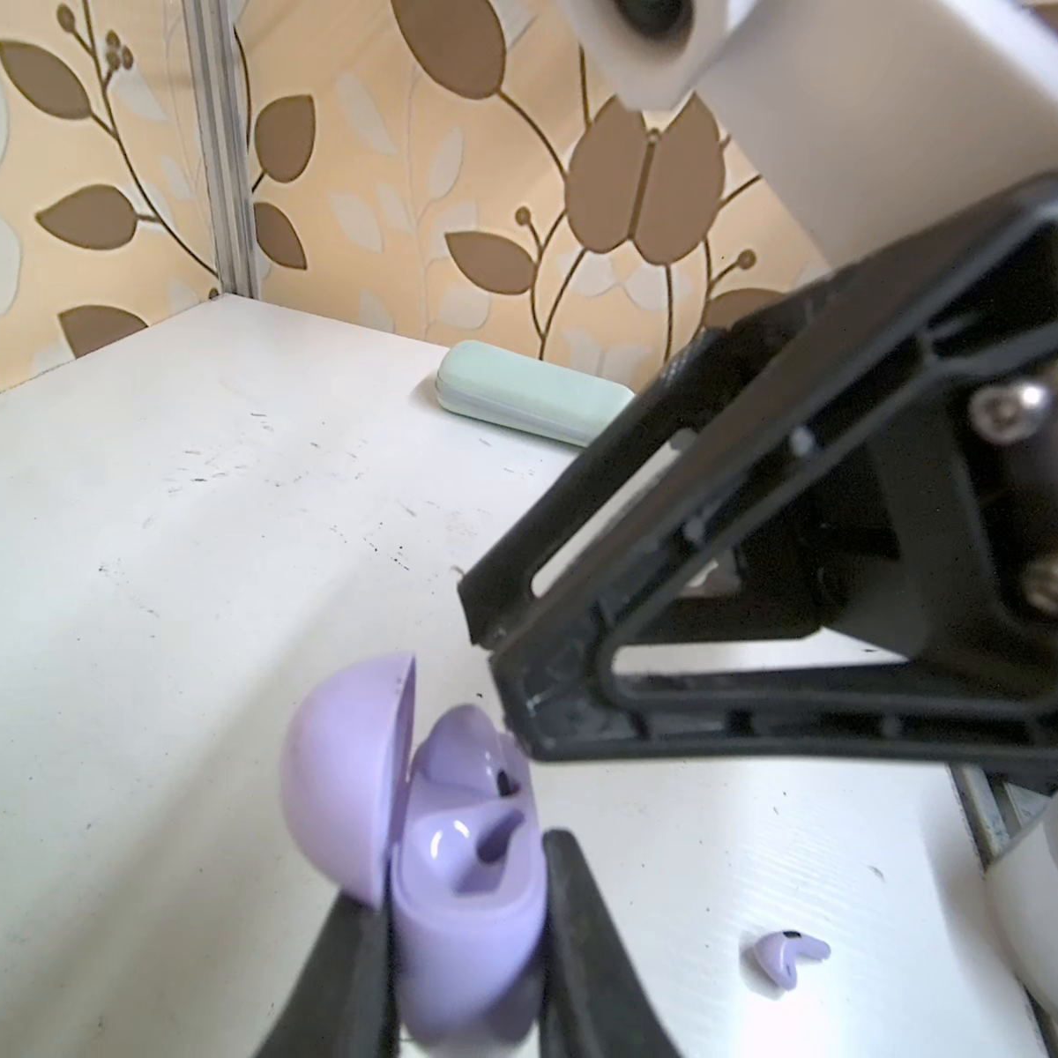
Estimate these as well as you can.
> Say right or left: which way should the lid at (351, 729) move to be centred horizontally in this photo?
Right
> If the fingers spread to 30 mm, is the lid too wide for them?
No
